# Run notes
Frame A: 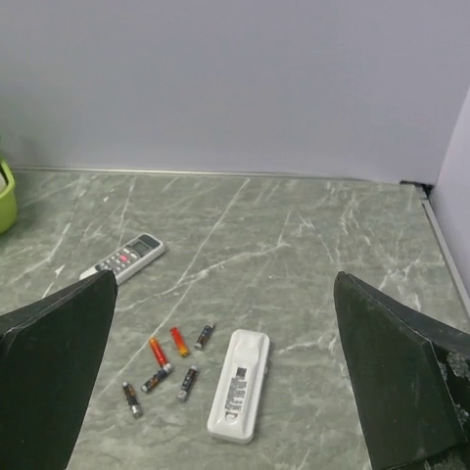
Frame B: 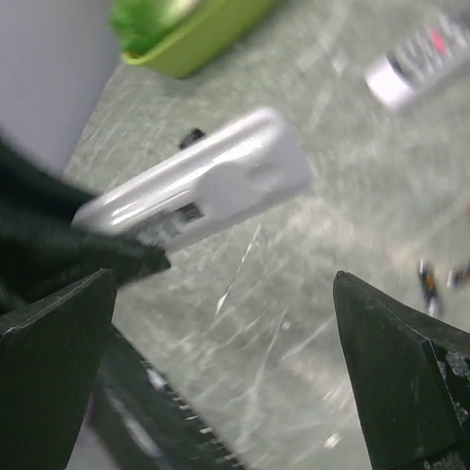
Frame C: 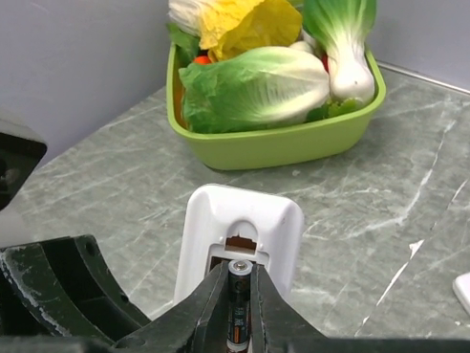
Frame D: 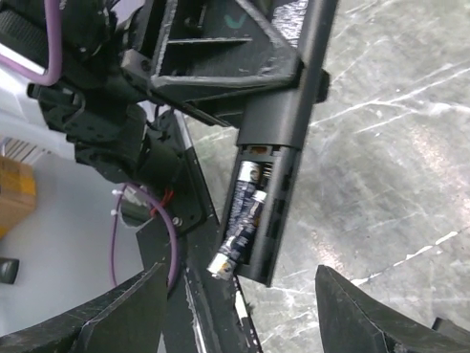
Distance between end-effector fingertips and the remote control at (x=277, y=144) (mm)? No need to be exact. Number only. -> 58
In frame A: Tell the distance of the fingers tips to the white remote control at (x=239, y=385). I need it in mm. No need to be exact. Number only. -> 316
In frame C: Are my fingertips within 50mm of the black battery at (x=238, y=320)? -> Yep
